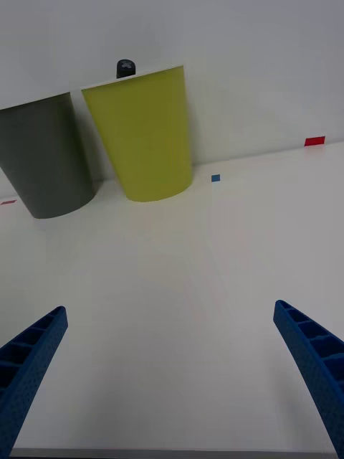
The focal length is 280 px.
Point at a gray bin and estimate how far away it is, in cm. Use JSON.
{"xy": [46, 158], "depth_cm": 54.6}
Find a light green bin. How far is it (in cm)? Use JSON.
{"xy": [147, 135], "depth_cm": 50.7}
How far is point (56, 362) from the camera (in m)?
0.287
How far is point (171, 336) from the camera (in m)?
0.286
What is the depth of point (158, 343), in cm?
28.2
